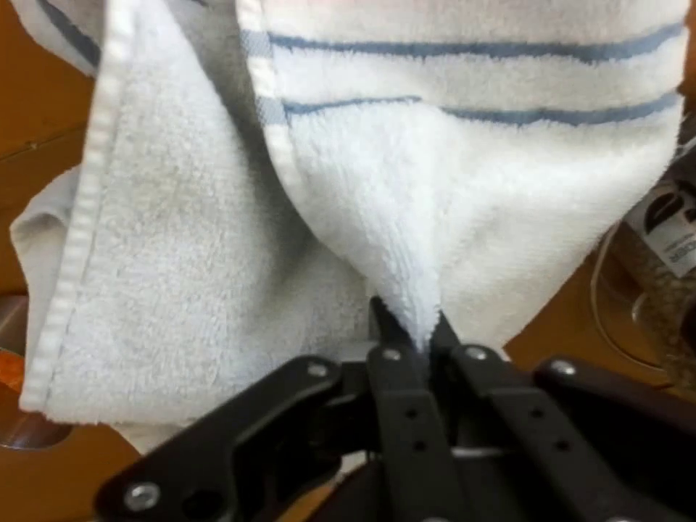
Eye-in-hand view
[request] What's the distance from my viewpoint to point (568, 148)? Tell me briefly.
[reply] About 17.9 cm from the camera.
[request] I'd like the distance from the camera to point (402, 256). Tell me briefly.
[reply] Somewhere near 14.3 cm.
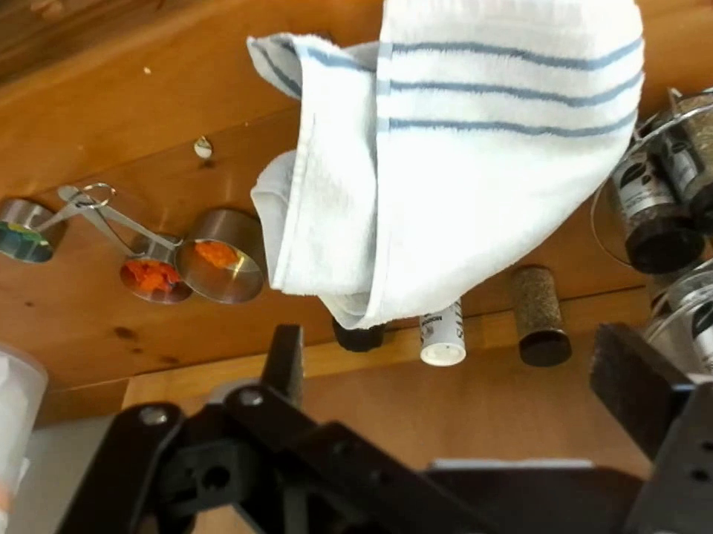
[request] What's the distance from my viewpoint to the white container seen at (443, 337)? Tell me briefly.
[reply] About 47.2 cm from the camera.
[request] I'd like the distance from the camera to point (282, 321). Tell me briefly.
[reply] Somewhere near 62.7 cm.
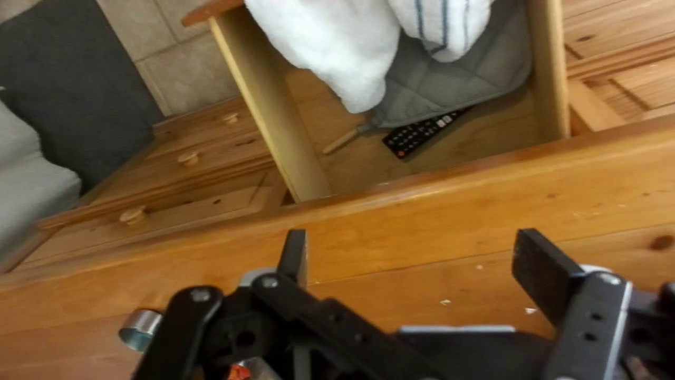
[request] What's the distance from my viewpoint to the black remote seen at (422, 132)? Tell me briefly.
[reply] About 57.9 cm from the camera.
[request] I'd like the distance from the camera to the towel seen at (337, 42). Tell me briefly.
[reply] Somewhere near 41.3 cm.
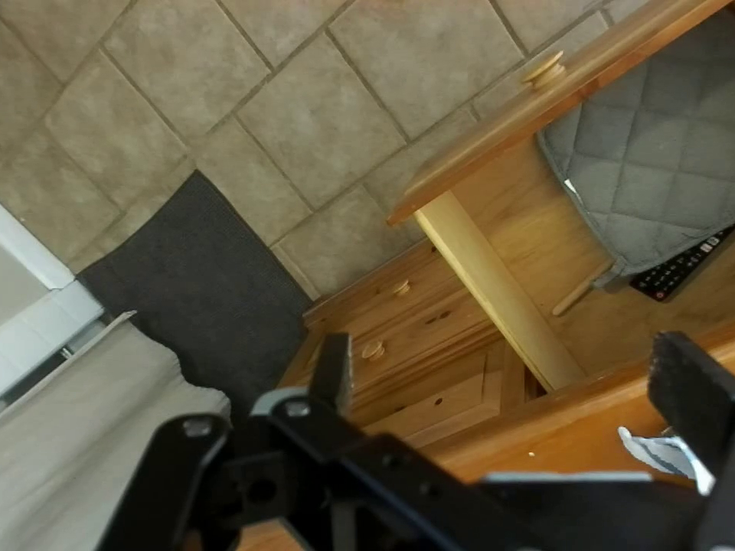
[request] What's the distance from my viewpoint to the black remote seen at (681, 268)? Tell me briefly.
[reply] About 63.4 cm from the camera.
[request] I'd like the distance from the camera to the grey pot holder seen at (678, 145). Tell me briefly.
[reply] Somewhere near 56.3 cm.
